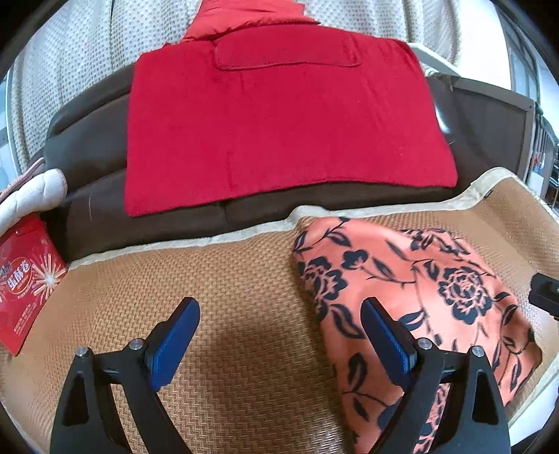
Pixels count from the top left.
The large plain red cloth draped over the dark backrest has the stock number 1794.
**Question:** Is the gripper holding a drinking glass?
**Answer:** No, the gripper isn't holding a drinking glass.

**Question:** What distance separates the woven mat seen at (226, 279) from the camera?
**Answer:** 0.293 m

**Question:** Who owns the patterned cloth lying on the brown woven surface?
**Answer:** The photo can't show who owns the patterned cloth.

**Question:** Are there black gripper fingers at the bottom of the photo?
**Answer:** Yes, black gripper fingers reach in from the bottom edge.

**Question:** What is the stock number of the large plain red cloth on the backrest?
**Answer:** Stock number 1794.

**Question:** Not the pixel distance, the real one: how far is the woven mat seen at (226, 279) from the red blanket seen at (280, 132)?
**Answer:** 0.306 m

